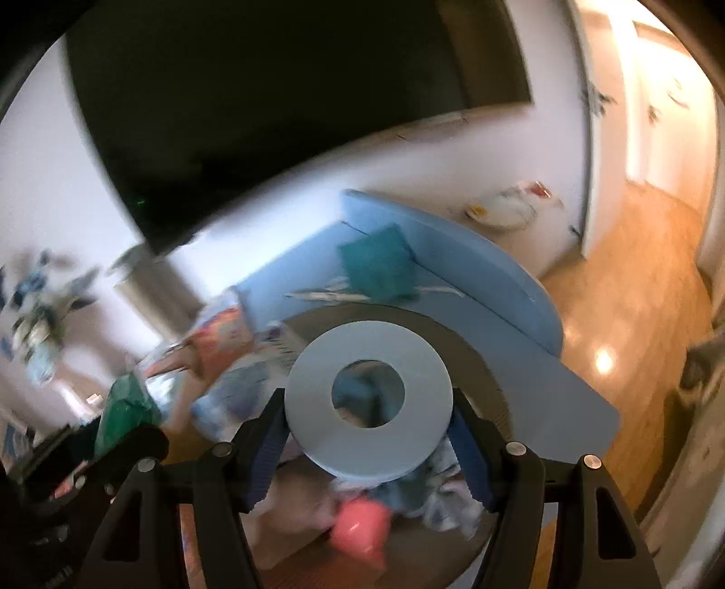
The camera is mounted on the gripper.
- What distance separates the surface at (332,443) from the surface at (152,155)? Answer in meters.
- Roughly 0.416 m in a straight line.
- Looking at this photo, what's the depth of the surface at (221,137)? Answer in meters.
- It's 0.286 m away.
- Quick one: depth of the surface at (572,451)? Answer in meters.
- 0.175 m from the camera.
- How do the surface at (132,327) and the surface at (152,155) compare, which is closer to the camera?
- The surface at (152,155) is nearer the lens.
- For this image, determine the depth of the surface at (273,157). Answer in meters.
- Its depth is about 0.343 m.
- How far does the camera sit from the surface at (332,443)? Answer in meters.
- That's 0.092 m.
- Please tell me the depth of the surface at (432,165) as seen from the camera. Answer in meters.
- About 0.597 m from the camera.
